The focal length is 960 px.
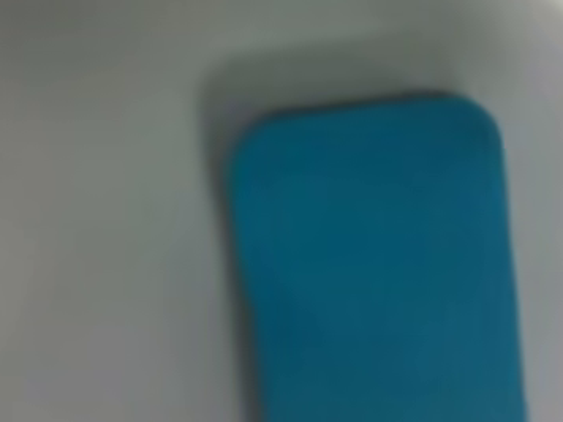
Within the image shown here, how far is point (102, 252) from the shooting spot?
0.156 m

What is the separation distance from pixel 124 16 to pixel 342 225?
48mm

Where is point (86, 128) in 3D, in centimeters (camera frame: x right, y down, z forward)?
(-3.0, -1.3, 15.1)

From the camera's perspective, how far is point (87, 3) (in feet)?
0.478

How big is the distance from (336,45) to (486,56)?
2.5cm

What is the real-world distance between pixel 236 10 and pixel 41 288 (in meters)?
0.054

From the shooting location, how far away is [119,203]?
155 mm

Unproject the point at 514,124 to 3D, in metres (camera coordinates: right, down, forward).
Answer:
(0.039, -0.015, 0.159)

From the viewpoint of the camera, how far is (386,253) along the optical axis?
16.1 centimetres

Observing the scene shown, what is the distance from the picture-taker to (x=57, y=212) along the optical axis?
0.153 meters

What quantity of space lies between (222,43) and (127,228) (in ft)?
0.110

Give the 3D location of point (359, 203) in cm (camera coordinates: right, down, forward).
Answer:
(1.3, -0.1, 15.9)

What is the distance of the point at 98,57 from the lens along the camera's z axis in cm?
14.8

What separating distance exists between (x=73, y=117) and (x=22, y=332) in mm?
36

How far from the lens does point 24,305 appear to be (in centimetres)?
15.7

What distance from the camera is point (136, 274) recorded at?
158 millimetres

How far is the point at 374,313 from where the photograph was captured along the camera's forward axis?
16.4cm

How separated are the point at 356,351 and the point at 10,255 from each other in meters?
0.059
